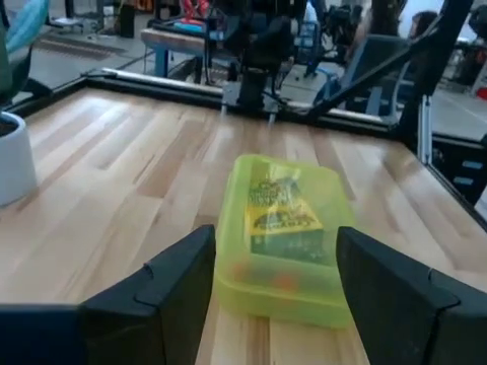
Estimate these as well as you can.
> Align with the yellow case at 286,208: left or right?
right
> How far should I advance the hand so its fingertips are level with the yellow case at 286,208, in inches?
~7.9 in
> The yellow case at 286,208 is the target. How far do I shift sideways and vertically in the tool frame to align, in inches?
right 0.9 in and down 3.0 in
